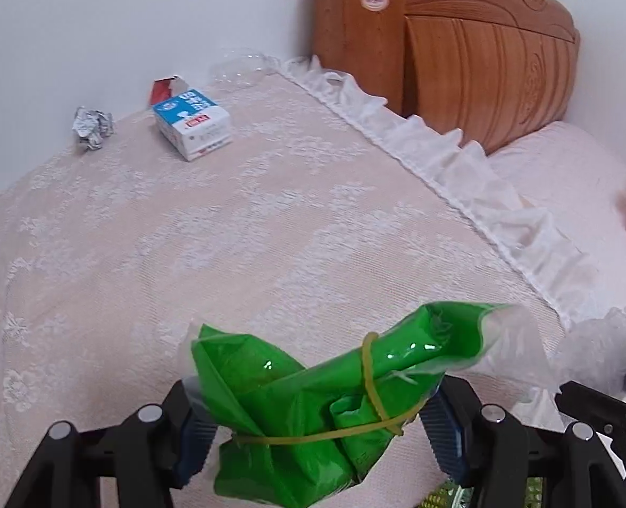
> I'd like to know the distance between the surface at <233, 488> and the surface at <103, 426>. [m] Tell me briefly.
Roughly 0.182 metres.
> Which of the surface at <407, 437> and the surface at <168, 56> is at the greater distance from the camera? Answer in a sentence.
The surface at <168, 56> is further.
> Give the depth of the surface at <224, 60> relative to the camera. [m] Answer in a sentence.
That's 0.462 metres.
> what depth is the surface at <103, 426> at
[m] Answer in a sentence.
That's 0.181 metres.
> Please identify which of the surface at <217, 263> and the surface at <233, 488> is nearest the camera. Answer in a sentence.
The surface at <233, 488> is closest.
